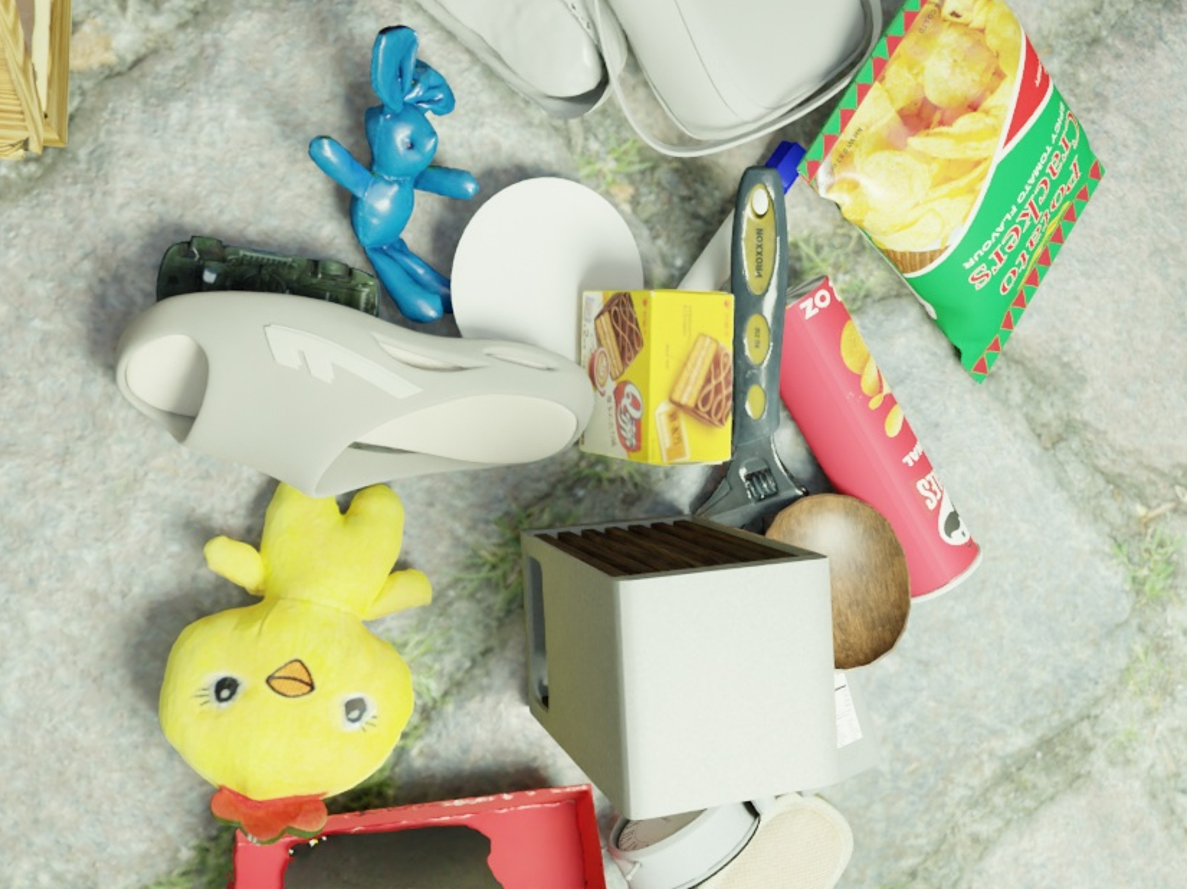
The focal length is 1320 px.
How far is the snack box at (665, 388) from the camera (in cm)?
81.9
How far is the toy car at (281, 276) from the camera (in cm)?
76.0
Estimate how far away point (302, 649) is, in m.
0.704
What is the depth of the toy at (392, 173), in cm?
77.8
